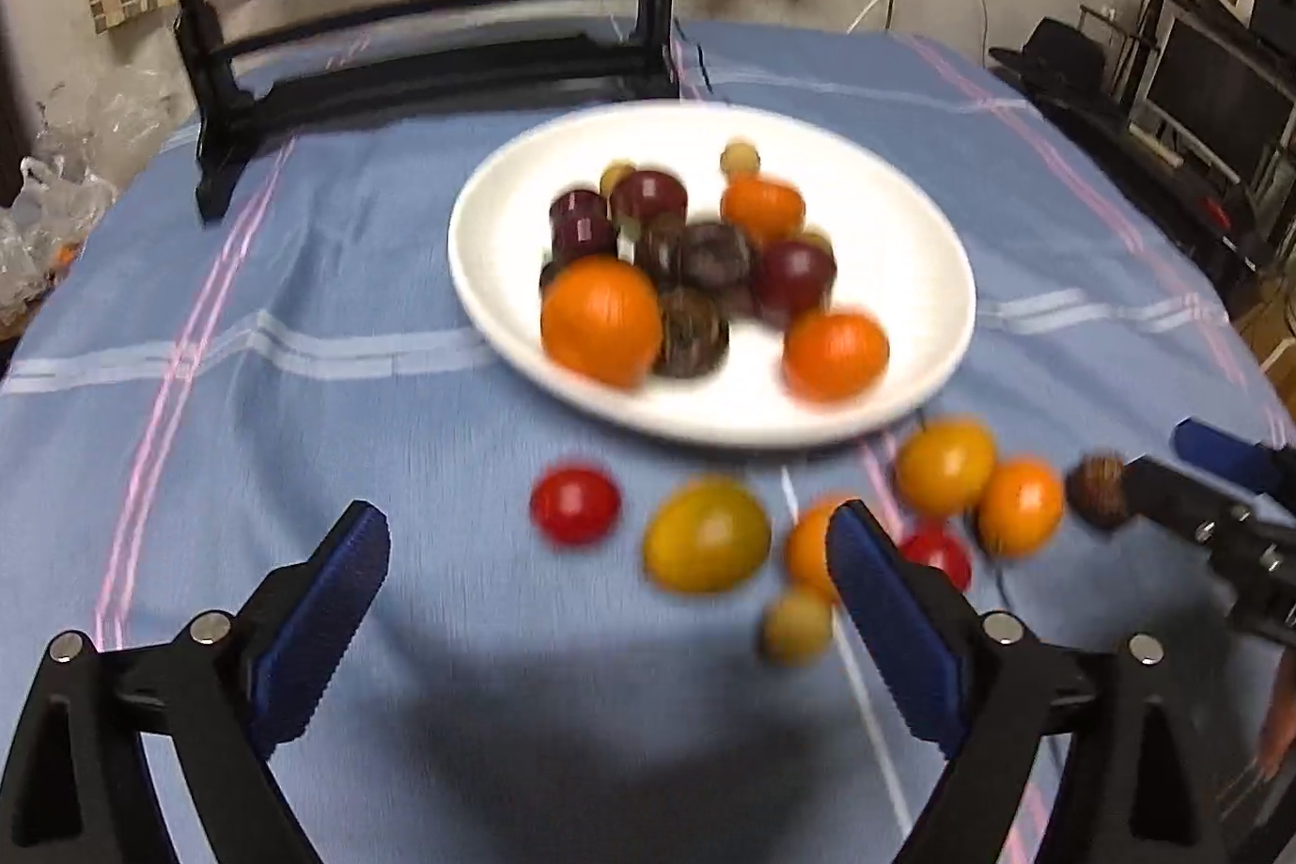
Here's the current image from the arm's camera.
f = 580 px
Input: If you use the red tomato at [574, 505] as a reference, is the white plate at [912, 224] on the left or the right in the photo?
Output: right
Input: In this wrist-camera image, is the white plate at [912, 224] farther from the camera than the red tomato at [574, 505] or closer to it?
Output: farther
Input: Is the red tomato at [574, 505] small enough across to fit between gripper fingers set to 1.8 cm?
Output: no
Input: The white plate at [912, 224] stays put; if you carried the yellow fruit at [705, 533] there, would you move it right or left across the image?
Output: right
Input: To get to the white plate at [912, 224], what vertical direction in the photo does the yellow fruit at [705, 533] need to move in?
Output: up
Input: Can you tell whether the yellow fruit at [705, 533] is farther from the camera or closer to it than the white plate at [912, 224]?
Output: closer
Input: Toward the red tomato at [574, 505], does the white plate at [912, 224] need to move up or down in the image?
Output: down
